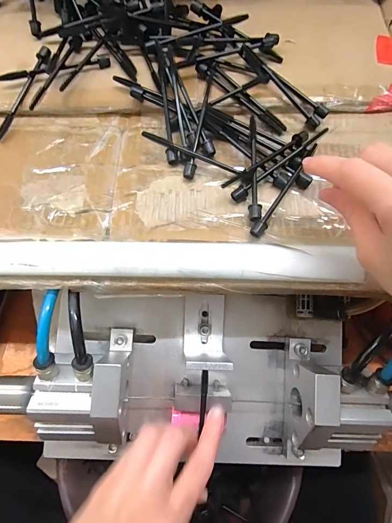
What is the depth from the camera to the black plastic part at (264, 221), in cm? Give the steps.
Opposite edges: (316, 143), (253, 236)
Actual span parallel to the image plane ≈ 9.1 cm
Span in pixels = √((316 − 253)² + (236 − 143)²) = 112 px
Focal length ≈ 310 px
Depth = focal length × actual span / span in pixels = 310 × 9.1 / 112 = 25.2 cm
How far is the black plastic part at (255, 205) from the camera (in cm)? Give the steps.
Opposite edges: (253, 116), (253, 223)
Actual span parallel to the image plane ≈ 8.9 cm
Span in pixels = 223 − 116 = 107 px
Depth = focal length × actual span / span in pixels = 310 × 8.9 / 107 = 25.8 cm
